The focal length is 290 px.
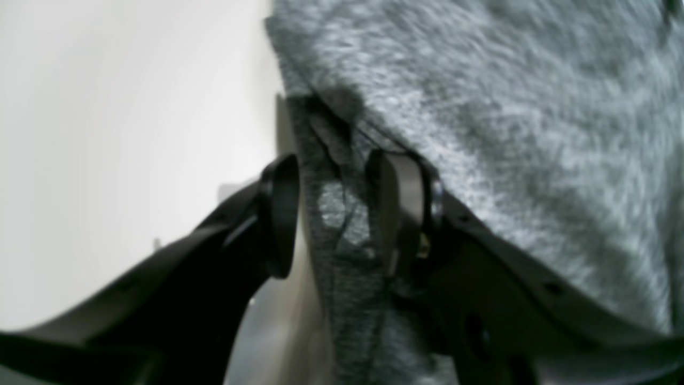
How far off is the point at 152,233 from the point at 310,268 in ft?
0.276

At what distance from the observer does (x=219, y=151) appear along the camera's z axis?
13.9 cm

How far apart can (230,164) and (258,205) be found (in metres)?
0.059

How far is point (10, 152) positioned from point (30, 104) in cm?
3.0

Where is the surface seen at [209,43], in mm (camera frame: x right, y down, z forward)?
(-65, -72, 137)

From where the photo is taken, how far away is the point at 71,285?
0.509ft

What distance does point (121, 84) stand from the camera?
0.145 metres

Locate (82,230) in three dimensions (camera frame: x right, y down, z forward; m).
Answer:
(-0.142, 0.018, 0.153)

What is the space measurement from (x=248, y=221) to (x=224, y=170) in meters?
0.065

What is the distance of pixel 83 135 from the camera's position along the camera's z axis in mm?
150

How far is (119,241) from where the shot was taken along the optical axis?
150 millimetres

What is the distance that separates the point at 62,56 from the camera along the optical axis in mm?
149

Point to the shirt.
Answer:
[342,224]

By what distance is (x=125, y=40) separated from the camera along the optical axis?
0.469ft

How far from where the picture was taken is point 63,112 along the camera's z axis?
0.495 ft
